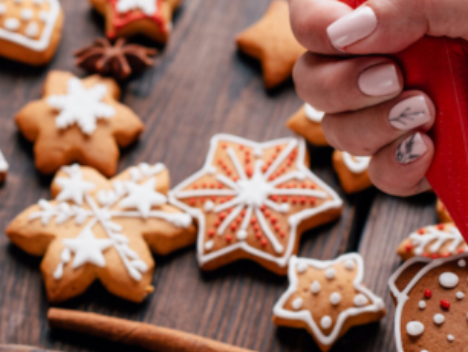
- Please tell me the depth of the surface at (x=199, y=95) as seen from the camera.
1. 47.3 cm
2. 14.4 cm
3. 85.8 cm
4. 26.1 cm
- 1.
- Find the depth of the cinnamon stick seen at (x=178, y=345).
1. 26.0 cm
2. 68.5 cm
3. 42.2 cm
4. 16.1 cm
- 3.
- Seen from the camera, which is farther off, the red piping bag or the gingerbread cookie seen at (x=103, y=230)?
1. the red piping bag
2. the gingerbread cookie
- 2.
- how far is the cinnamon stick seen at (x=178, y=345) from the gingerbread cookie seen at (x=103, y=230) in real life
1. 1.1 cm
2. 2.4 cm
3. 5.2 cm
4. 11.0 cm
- 3.
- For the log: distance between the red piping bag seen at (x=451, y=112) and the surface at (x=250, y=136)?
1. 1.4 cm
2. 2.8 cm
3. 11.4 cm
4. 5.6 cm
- 3.
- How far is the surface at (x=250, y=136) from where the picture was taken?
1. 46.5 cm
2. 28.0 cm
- 1.
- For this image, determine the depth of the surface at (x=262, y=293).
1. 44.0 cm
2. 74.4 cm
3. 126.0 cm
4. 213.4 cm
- 1.
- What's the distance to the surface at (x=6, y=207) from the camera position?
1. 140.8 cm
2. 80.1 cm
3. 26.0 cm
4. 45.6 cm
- 4.
